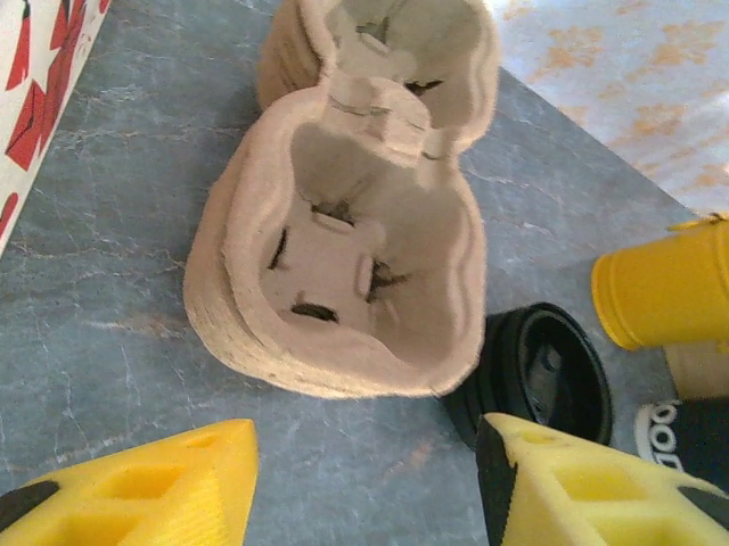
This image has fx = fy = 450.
How far do you reckon the point at (x=497, y=468) is from the point at (x=533, y=183)? I need it in millimetres. Number only. -> 358
What distance separates the point at (x=533, y=183) from the camera? I need it in millimetres. Number only. -> 393
I want to know how far the point at (x=253, y=371) is from the camera. I need it in millimetres. Number only. -> 167
which is nearer, the point at (x=702, y=179) or the point at (x=303, y=130) -> point at (x=303, y=130)
Measure the point at (x=303, y=130) to the point at (x=702, y=179), straight line. I need it in millimetres. Number only. -> 600
Using depth, how far is the point at (x=308, y=364) from the point at (x=253, y=371)? I need it in millimetres. Number only. -> 43
nearer the camera? the point at (x=497, y=468) or the point at (x=308, y=364) -> point at (x=497, y=468)
Estimate depth: the point at (x=62, y=115). I need it in millimetres. Number only. -> 202
